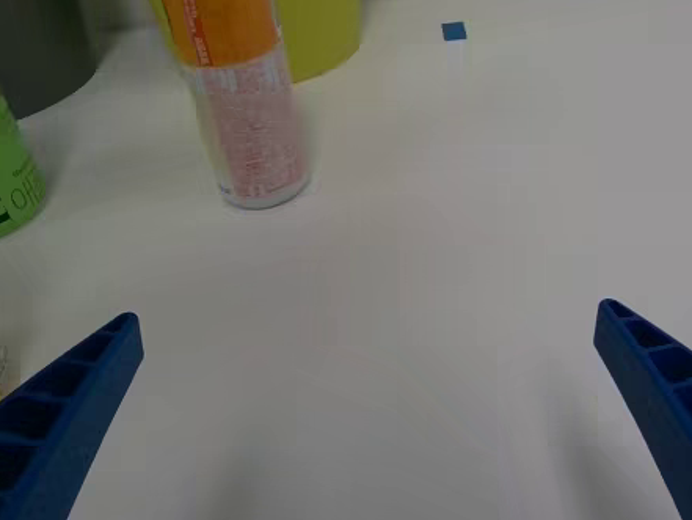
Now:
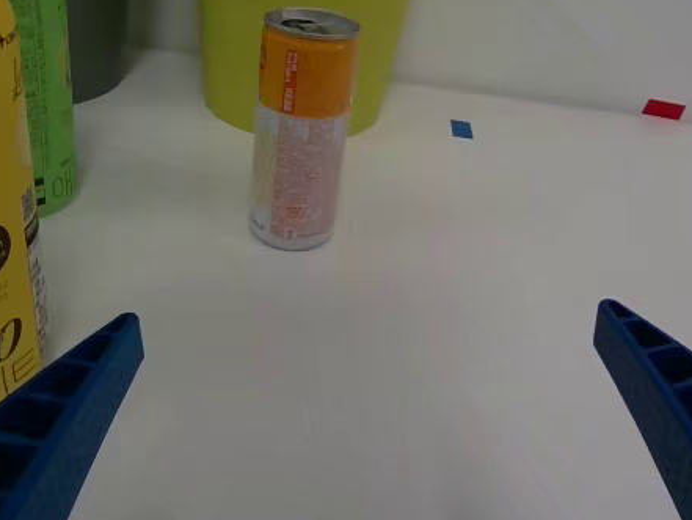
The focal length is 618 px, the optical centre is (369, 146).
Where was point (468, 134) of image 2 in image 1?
[461, 35]
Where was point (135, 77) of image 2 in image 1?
[108, 64]
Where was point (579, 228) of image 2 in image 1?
[589, 109]
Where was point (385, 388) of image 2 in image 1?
[368, 338]
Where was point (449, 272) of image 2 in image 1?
[440, 193]
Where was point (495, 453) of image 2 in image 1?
[492, 387]
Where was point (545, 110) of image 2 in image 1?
out of view
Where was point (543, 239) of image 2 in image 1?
[547, 131]
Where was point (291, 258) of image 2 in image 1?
[266, 216]
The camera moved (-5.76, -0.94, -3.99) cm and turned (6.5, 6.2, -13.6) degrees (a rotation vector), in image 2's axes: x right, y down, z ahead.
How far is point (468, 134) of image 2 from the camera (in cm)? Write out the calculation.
Match in image 1: (461, 35)
Lens distortion: small
Corrected for the turn = (461, 35) rotated by (-6.5, -6.2, 13.6) degrees = (408, 123)
Parallax in x = 408 − 468 = -60 px
Pixels from centre = 408 − 369 = 39 px
Depth = (focal length × move right − pixels from centre × move ahead) / parallax = (618 × (-5.76) − 39 × (-3.99)) / (-60) = (-3559.68 − (-155.61)) / (-60) = -3404.07 / (-60) = 56.7 cm
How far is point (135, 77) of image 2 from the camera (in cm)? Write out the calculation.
Match in image 1: (108, 64)
Lens distortion: small
Corrected for the turn = (108, 64) rotated by (-6.5, -6.2, 13.6) degrees = (50, 62)
Parallax in x = 50 − 135 = -85 px
Pixels from centre = 50 − 369 = -319 px
Depth = (focal length × move right − pixels from centre × move ahead) / parallax = (618 × (-5.76) − (-319) × (-3.99)) / (-85) = (-3559.68 − 1272.81) / (-85) = -4832.49 / (-85) = 56.9 cm
